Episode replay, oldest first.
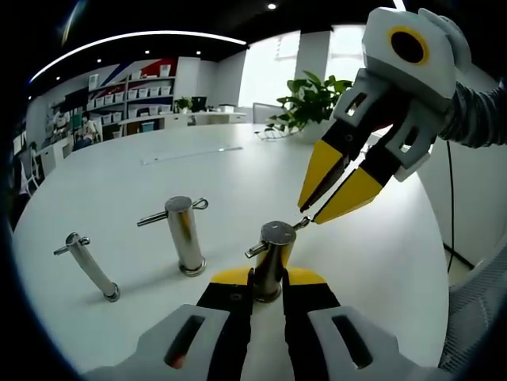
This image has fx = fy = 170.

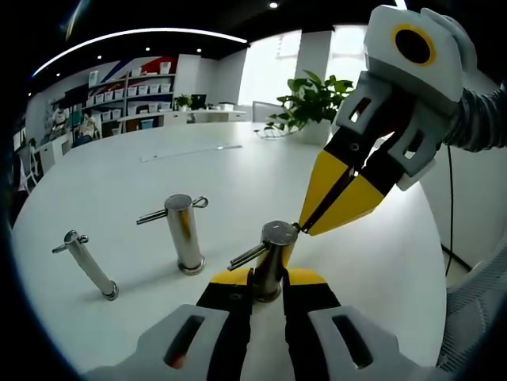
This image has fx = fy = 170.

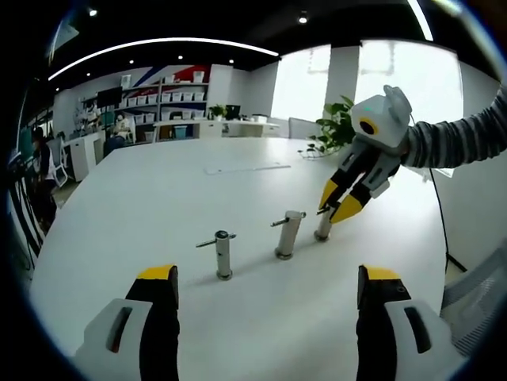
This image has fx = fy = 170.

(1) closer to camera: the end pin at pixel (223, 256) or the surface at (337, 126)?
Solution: end pin at pixel (223, 256)
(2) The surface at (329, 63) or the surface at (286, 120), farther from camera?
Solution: surface at (286, 120)
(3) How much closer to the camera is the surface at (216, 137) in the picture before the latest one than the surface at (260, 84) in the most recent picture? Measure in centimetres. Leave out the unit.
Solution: 392.1
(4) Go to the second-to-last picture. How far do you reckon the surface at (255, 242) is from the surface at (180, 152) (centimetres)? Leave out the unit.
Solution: 34.1
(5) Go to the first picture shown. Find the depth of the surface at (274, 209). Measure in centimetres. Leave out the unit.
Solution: 22.5
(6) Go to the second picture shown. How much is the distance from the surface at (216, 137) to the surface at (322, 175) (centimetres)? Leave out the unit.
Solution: 54.8
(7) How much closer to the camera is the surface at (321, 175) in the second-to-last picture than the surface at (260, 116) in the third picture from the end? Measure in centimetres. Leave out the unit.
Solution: 144.0
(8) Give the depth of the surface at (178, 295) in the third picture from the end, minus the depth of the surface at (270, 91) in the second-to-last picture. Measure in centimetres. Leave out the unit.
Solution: -307.8
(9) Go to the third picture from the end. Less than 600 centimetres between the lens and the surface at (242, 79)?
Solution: yes
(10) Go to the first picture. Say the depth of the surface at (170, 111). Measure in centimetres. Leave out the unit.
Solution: 389.3
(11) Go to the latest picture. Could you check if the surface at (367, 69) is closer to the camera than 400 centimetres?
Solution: yes
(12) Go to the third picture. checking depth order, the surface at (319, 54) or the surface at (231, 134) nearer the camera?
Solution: surface at (319, 54)
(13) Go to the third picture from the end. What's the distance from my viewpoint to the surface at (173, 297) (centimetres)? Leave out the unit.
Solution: 9.7
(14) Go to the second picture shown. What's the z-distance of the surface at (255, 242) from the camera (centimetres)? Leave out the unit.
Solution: 16.6
